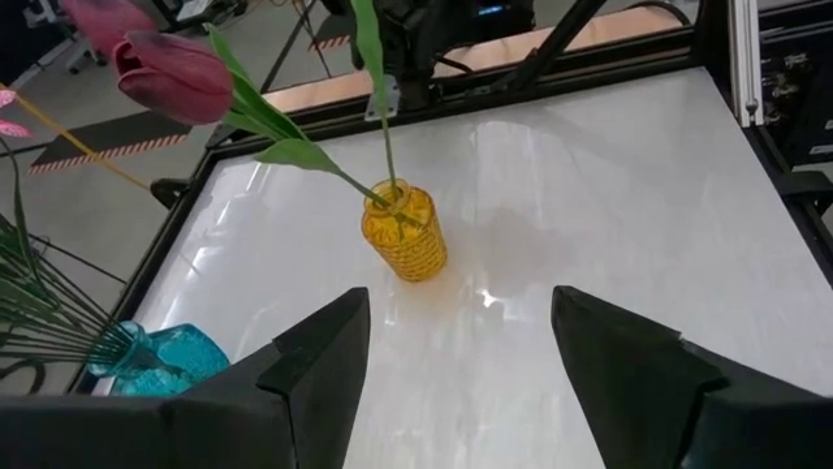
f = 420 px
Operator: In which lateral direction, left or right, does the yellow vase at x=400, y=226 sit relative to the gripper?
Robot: Left.
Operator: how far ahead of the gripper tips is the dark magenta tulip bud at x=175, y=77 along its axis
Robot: 88 millimeters.
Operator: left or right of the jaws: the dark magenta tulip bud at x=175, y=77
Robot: Left.
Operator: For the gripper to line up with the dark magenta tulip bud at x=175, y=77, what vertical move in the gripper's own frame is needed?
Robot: 59 millimeters up.
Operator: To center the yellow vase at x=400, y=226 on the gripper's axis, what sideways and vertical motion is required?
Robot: 29 millimeters left, 64 millimeters down.
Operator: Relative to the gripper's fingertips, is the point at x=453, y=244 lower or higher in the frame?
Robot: Higher.
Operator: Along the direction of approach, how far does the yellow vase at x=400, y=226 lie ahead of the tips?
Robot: 265 millimeters.
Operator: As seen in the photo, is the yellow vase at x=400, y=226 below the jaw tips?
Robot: No.
